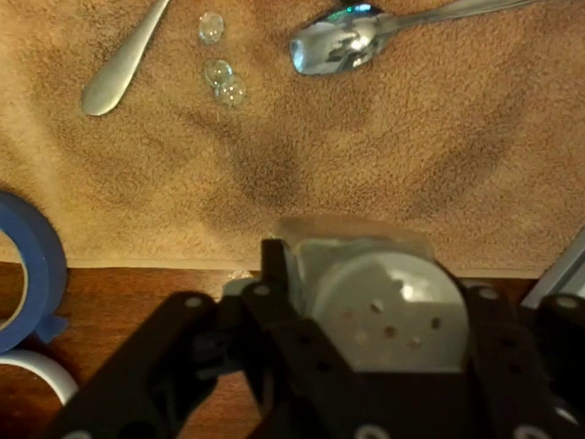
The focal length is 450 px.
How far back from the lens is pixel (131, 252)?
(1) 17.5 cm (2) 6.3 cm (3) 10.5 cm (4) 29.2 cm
4
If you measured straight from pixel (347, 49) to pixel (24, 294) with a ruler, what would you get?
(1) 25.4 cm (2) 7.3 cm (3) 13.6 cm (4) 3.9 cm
1
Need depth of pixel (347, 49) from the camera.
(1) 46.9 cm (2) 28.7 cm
2
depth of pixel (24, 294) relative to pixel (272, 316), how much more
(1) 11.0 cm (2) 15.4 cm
2
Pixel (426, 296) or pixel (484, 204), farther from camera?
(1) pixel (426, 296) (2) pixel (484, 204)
2
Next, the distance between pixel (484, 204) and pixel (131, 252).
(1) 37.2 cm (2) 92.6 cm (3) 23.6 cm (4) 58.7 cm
3
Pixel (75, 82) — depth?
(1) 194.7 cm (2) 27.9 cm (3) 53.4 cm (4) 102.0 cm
2
